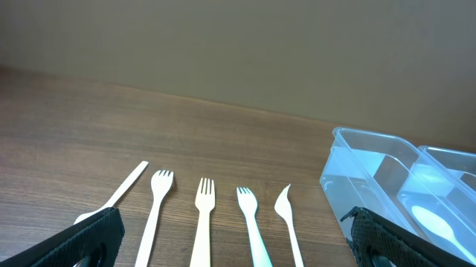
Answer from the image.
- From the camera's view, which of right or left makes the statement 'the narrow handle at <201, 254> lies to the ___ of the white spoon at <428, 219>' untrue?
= right
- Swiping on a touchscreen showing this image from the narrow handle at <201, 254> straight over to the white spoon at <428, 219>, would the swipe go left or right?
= right
